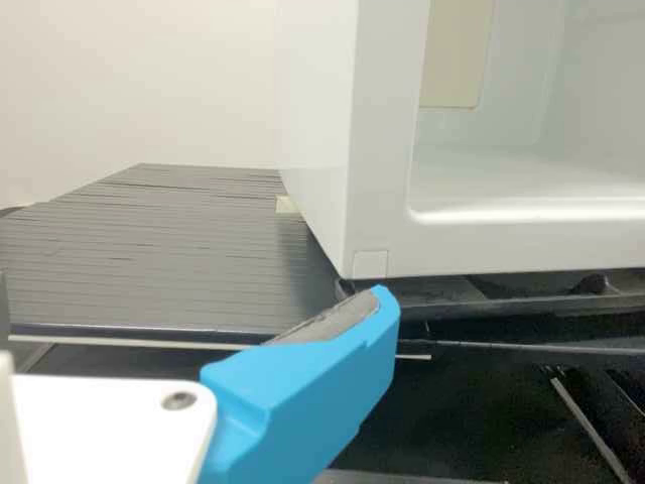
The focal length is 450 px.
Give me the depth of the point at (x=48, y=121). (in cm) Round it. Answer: Looks like 88 cm.
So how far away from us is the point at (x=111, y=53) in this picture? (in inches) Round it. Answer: It's about 33 in away.
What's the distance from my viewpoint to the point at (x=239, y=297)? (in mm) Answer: Approximately 320 mm.
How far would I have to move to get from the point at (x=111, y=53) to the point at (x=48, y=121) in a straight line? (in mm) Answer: 184 mm
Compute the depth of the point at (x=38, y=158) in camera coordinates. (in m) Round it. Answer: I'd estimate 0.91 m.
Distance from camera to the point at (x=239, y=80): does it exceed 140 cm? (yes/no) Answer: no
